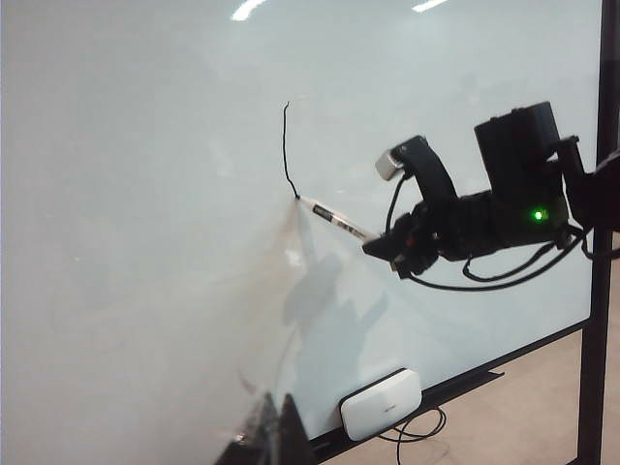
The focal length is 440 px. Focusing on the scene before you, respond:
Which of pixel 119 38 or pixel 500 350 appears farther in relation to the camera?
pixel 500 350

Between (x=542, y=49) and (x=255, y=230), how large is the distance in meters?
0.527

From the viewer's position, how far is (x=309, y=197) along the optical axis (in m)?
0.551

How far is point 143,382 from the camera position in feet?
1.646

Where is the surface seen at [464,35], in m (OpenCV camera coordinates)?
(0.201, -0.273, 0.609)

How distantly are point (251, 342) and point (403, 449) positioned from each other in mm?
1176

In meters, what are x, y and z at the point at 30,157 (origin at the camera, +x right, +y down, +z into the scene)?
(-0.272, -0.072, 0.417)

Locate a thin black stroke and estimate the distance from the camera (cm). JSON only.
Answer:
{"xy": [285, 149], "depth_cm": 52.6}

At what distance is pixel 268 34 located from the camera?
0.492 meters

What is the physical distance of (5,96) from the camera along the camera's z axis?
39.9 centimetres

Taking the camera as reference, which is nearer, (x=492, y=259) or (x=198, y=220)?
(x=198, y=220)

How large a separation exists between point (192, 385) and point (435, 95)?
19.33 inches

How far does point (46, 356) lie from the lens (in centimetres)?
45.3

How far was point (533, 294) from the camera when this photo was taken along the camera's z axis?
0.771 metres

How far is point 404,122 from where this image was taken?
23.34 inches

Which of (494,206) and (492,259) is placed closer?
(494,206)

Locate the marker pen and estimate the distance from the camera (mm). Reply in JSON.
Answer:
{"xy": [330, 218], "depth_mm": 566}

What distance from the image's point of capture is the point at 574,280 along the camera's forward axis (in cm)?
81.8

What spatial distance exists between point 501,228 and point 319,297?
0.271 metres
